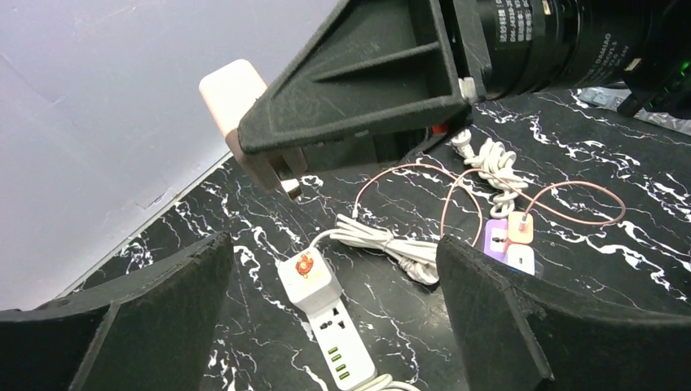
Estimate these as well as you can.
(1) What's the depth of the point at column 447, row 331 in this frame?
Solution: 17.4 in
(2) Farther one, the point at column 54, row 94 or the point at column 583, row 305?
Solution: The point at column 54, row 94
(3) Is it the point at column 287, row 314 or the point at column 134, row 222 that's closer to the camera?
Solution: The point at column 287, row 314
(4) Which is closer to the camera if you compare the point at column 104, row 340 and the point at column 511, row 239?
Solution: The point at column 104, row 340
